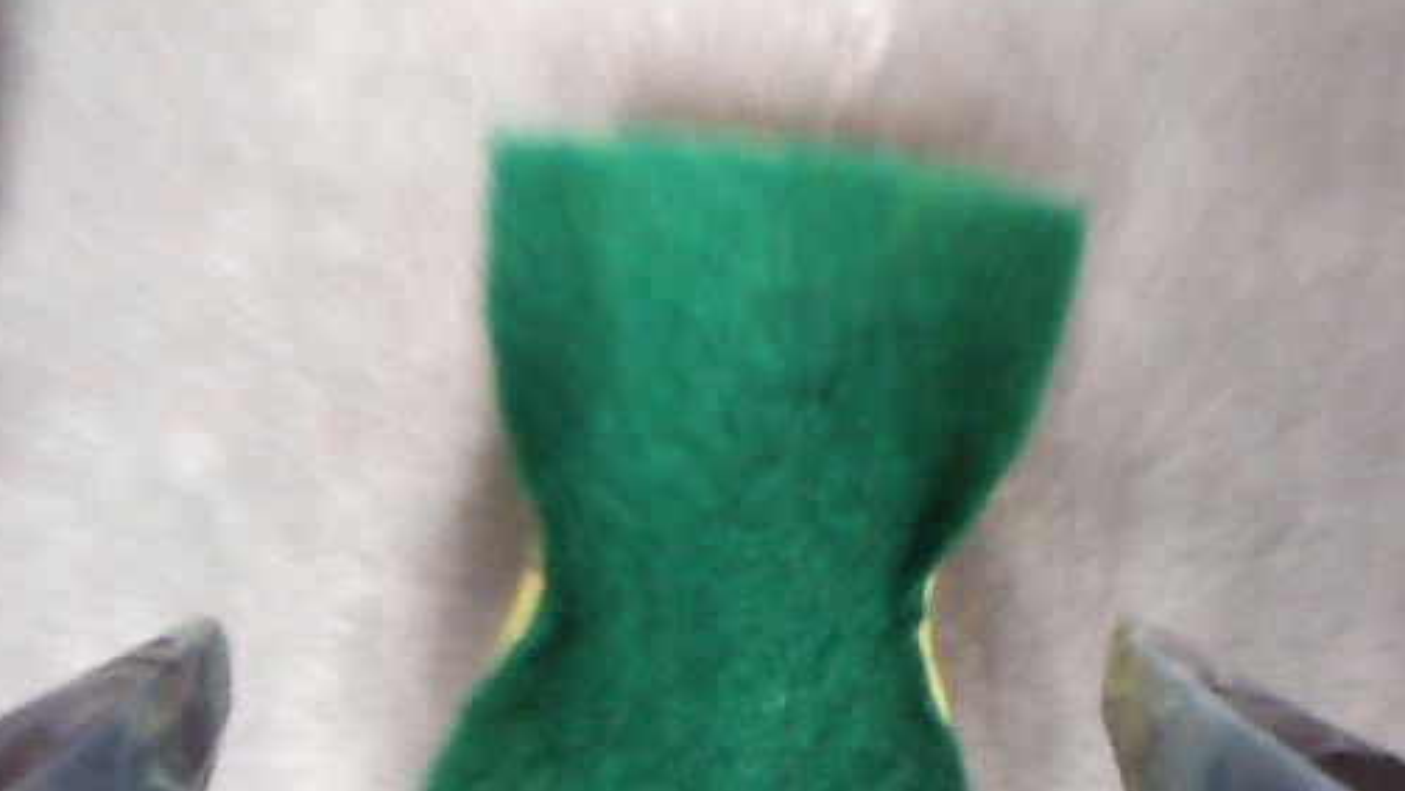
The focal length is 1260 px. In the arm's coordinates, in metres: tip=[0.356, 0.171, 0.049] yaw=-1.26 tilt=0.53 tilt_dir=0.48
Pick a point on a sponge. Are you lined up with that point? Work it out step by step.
Sponge: at (733, 722)
Spot straight below the gripper: (673, 650)
Error right in the picture ≈ 0.007 m
Error up in the picture ≈ -0.008 m
Picture right, in the arm's axes = (cos(yaw), sin(yaw)) = (cos(-1.26), sin(-1.26)) = (0.306, -0.952)
Picture up, in the arm's axes = (-sin(yaw), cos(yaw)) = (0.952, 0.306)
Move = error right × picture right + error up × picture up = 0.007 × (0.306, -0.952) + (-0.008) × (0.952, 0.306) = (-0.005, -0.009) m
Target = tip + move = (0.356, 0.171) + (-0.005, -0.009) = (0.351, 0.162) m
Length of the move = √((-0.005)² + (-0.009)²) = 0.010 m
Lined up (within 0.02 m)? 0.010 < 0.02, so yes
